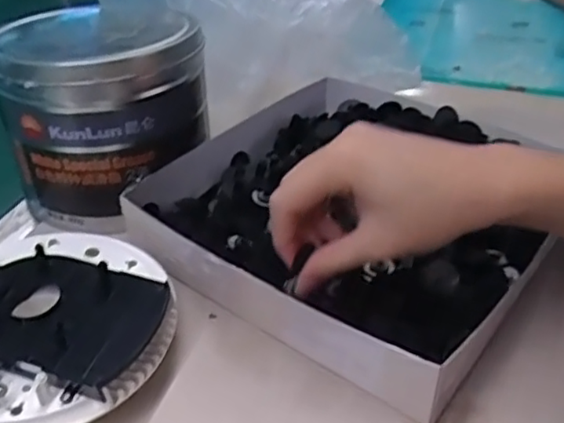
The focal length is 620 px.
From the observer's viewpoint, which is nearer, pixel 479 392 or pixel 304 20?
pixel 479 392

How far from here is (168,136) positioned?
0.38 metres

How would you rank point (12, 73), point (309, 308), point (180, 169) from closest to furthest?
1. point (309, 308)
2. point (12, 73)
3. point (180, 169)

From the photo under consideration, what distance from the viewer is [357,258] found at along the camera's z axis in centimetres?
28.7

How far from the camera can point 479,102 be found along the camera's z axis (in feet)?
1.77

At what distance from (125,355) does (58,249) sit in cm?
9.2

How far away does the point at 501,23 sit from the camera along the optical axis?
0.70 m

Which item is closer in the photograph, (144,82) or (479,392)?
(479,392)

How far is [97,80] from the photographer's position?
1.089 ft

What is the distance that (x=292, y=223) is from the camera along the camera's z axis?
0.964 feet

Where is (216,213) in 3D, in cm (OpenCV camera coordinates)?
(-4.0, 0.1, 37.7)

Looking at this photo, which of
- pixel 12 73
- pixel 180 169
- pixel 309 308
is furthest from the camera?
pixel 180 169

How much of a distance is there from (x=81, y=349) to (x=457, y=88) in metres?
0.41

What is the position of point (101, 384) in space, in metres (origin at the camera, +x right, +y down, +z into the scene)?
(-0.075, 0.072, 0.263)

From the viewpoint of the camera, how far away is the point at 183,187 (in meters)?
0.39

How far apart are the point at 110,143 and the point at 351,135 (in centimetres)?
14.8

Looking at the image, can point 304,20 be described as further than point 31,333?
Yes

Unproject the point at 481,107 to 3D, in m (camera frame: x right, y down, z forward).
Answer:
(0.174, -0.091, 0.530)

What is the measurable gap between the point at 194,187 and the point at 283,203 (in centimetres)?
12.3

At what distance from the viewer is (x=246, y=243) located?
1.148ft

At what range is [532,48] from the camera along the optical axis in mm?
631

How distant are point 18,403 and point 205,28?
0.890ft

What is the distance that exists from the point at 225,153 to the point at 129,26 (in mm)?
101
